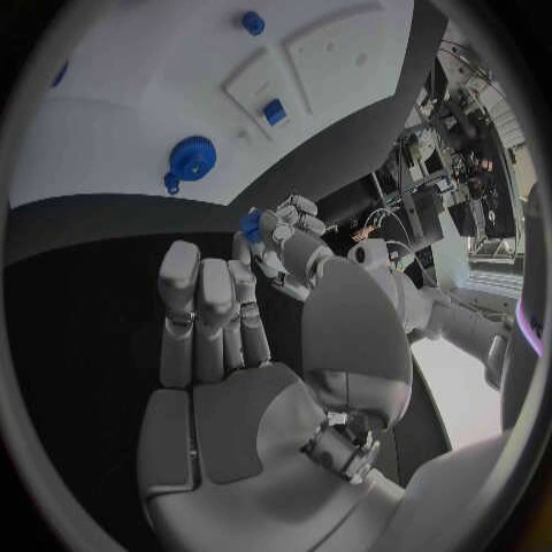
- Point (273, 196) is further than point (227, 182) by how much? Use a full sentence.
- Point (273, 196) is farther from the camera than point (227, 182) by 17cm.
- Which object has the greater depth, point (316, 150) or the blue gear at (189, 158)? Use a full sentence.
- Looking at point (316, 150) and the blue gear at (189, 158), the one further back is point (316, 150).
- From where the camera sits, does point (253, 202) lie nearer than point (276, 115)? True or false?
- False.
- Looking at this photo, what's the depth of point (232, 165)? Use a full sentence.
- In camera coordinates, point (232, 165) has a depth of 23cm.
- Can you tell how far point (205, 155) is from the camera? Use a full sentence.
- Seen from the camera, point (205, 155) lies at a depth of 16cm.
